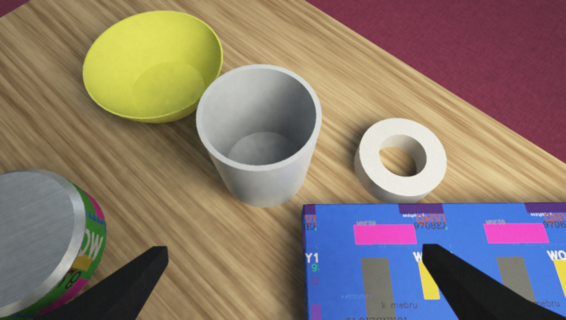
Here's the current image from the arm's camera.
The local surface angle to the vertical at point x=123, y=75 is 33°.
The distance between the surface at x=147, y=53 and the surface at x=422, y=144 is 22.1 cm.
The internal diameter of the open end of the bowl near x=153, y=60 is 9.4 cm.
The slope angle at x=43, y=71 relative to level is 0°.
